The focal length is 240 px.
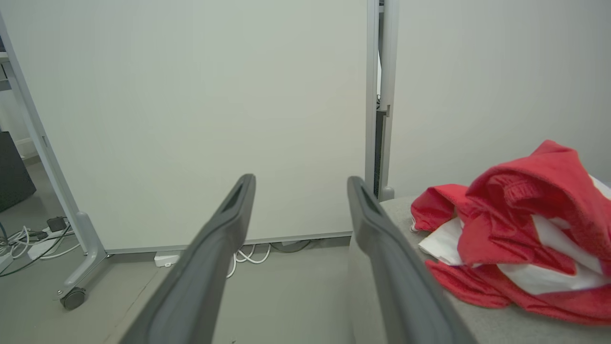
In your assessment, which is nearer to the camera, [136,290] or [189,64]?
[189,64]

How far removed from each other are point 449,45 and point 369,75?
0.215 meters

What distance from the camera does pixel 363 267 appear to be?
0.379 metres

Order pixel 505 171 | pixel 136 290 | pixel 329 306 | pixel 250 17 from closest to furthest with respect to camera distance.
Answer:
pixel 505 171
pixel 250 17
pixel 329 306
pixel 136 290

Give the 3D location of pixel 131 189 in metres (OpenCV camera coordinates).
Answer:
(-0.550, 0.059, 0.737)

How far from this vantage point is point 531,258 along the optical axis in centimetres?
20.0

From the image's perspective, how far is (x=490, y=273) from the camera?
0.236 metres

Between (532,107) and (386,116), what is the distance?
428 mm

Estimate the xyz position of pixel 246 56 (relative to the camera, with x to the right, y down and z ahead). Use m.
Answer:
(-0.147, -0.296, 0.600)

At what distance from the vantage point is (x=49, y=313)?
672 mm

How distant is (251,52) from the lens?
0.597 meters

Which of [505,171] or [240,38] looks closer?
[505,171]

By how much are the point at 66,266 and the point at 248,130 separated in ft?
3.060

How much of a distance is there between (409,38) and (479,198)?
498 millimetres

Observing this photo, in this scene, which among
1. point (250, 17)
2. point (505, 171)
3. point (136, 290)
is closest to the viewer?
point (505, 171)

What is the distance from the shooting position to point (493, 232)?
22.5 centimetres

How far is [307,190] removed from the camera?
0.750 metres

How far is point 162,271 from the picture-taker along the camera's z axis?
0.810m

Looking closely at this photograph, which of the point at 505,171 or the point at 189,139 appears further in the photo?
the point at 189,139

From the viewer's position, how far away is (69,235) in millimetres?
1065

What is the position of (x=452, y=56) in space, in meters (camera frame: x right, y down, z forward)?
(0.393, -0.300, 0.599)

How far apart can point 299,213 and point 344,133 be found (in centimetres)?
30.3

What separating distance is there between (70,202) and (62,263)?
0.355 metres
